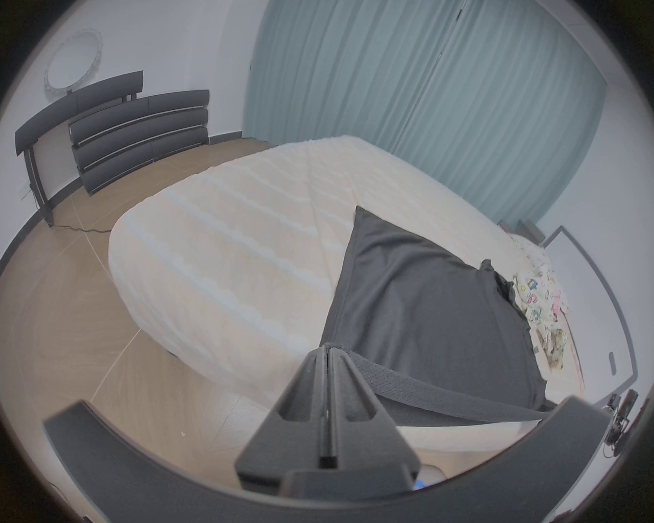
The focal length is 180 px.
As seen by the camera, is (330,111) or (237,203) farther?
(330,111)

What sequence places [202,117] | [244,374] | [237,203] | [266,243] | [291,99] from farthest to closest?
[291,99], [202,117], [237,203], [266,243], [244,374]

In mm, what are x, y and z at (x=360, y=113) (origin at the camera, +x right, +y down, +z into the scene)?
(302, -1293, 1246)

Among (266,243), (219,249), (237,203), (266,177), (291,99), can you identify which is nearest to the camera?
(219,249)

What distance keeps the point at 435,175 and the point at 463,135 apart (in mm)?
436

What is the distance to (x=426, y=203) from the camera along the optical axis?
23.01 inches

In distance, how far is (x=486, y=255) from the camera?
0.516m

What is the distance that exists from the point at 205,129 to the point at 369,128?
1.533 m

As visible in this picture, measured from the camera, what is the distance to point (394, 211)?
1.425ft

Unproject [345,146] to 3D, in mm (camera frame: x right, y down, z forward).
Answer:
(101, -583, 794)

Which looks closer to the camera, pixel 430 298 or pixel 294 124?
pixel 430 298

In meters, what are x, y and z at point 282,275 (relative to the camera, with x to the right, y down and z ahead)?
(-0.051, 0.016, 0.207)

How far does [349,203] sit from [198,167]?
136.0 cm

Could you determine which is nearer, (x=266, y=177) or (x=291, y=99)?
(x=266, y=177)

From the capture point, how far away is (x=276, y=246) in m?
0.233

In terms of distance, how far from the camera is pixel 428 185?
846 mm

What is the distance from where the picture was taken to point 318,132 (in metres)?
1.478

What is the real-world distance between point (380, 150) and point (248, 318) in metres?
1.316

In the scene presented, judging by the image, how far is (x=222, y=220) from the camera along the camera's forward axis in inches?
9.06

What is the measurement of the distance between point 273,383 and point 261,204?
0.261 m

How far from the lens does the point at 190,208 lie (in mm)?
218

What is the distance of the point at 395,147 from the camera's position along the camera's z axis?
4.348 ft

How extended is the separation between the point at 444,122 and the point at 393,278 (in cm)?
164.3
